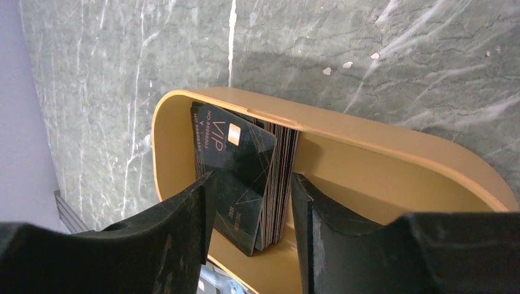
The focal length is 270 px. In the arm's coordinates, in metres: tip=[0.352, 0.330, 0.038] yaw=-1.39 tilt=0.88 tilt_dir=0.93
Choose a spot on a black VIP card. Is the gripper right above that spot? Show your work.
Black VIP card: pixel (233, 144)
Going straight down, the gripper lands at: (254, 179)
Error right in the picture ≈ -0.013 m
Error up in the picture ≈ 0.019 m
Picture right, in the arm's axes = (cos(yaw), sin(yaw)) = (cos(-1.39), sin(-1.39)) = (0.180, -0.984)
Picture up, in the arm's axes = (-sin(yaw), cos(yaw)) = (0.984, 0.180)
Move = error right × picture right + error up × picture up = -0.013 × (0.180, -0.984) + 0.019 × (0.984, 0.180) = (0.016, 0.016) m
Target = tip + move = (0.352, 0.330) + (0.016, 0.016) = (0.368, 0.346) m
Distance to move = √(0.016² + 0.016²) = 0.023 m
Lined up (within 0.02 m)? 0.023 ≥ 0.02, so no
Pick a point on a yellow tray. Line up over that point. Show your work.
Yellow tray: pixel (392, 171)
Going straight down, the gripper lands at: (254, 179)
Error right in the picture ≈ 0.064 m
Error up in the picture ≈ 0.012 m
Picture right, in the arm's axes = (cos(yaw), sin(yaw)) = (cos(-1.39), sin(-1.39)) = (0.180, -0.984)
Picture up, in the arm's axes = (-sin(yaw), cos(yaw)) = (0.984, 0.180)
Move = error right × picture right + error up × picture up = 0.064 × (0.180, -0.984) + 0.012 × (0.984, 0.180) = (0.023, -0.061) m
Target = tip + move = (0.352, 0.330) + (0.023, -0.061) = (0.375, 0.269) m
Distance to move = √(0.023² + (-0.061)²) = 0.065 m
Lined up to begin with (within 0.02 m)? 0.065 ≥ 0.02, so no
